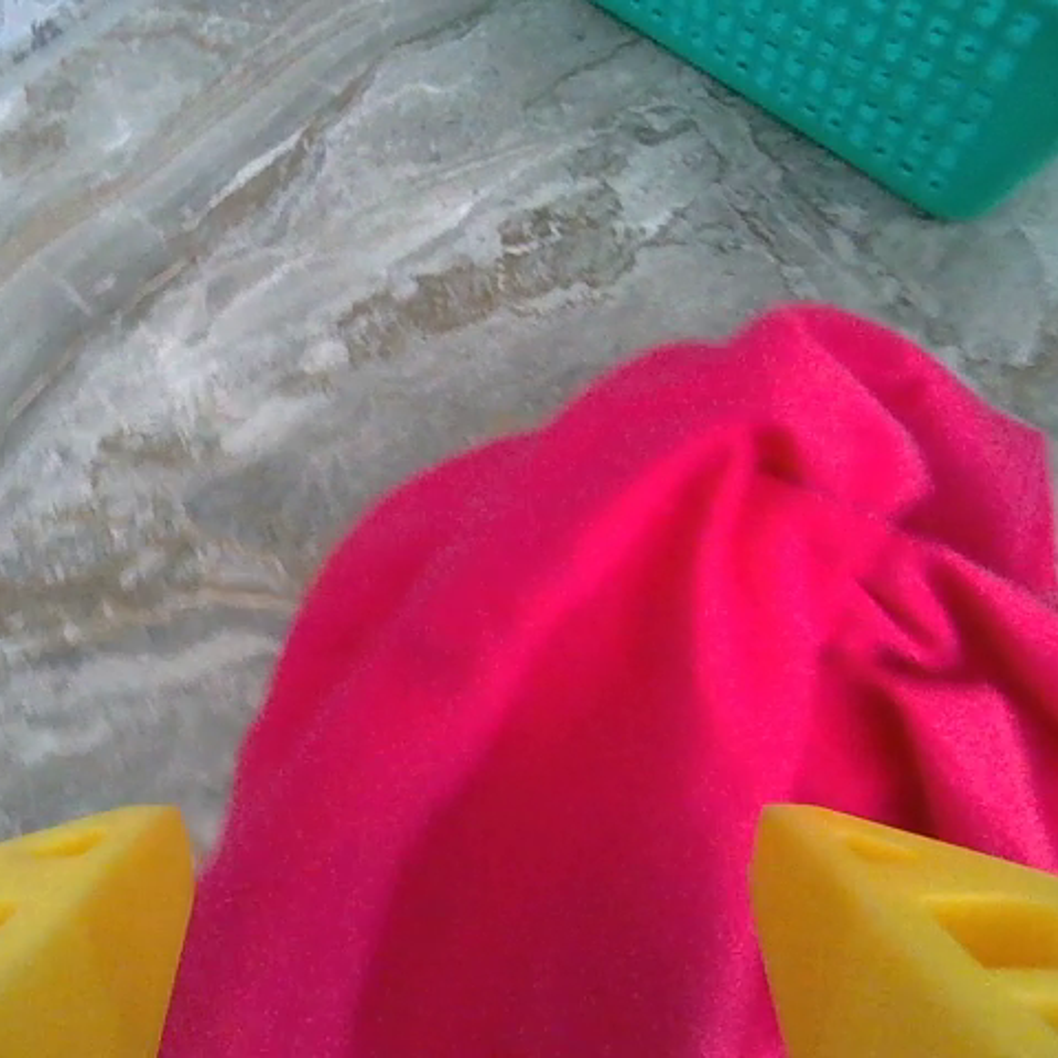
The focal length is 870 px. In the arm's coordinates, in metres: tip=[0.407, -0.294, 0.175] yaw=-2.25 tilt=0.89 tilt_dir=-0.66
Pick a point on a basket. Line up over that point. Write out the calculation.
Basket: pixel (909, 76)
Spot straight below the gripper: (485, 906)
Offset right in the picture ≈ 0.140 m
Offset up in the picture ≈ 0.240 m
Picture right, in the arm's axes = (cos(yaw), sin(yaw)) = (cos(-2.25), sin(-2.25)) = (-0.628, -0.778)
Picture up, in the arm's axes = (-sin(yaw), cos(yaw)) = (0.778, -0.628)
Move = offset right * picture right + offset up * picture up = 0.140 * (-0.628, -0.778) + 0.240 * (0.778, -0.628) = (0.099, -0.260) m
Goal = tip + move = (0.407, -0.294) + (0.099, -0.260) = (0.506, -0.554) m
Length of the move = sqrt(0.099^2 + (-0.260)^2) = 0.278 m
Lined up to begin with (within 0.02 m)? 0.278 >= 0.02, so no
